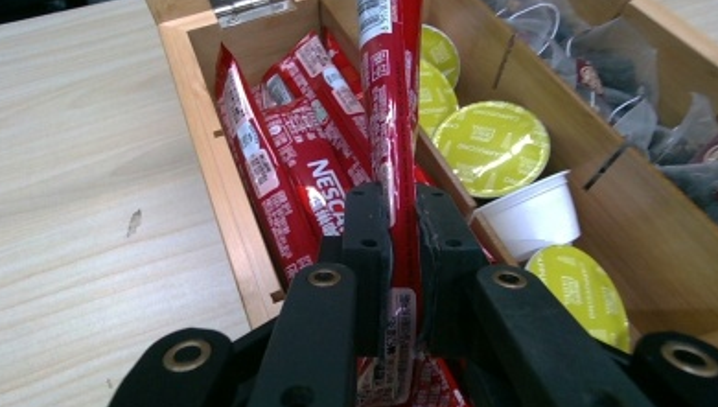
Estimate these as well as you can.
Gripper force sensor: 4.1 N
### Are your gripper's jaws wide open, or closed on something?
Closed on something

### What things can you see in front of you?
Red sachets, small tubs with yellow-green lids, tea bags, a wooden box, a pale wooden surface and black gripper jaws

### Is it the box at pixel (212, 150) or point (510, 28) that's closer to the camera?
box at pixel (212, 150)

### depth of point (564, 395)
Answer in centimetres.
4.8

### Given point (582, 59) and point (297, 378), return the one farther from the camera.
point (582, 59)

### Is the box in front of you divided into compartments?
Yes

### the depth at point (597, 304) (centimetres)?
15.2

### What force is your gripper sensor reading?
My gripper force sensor reads 4.1 N.

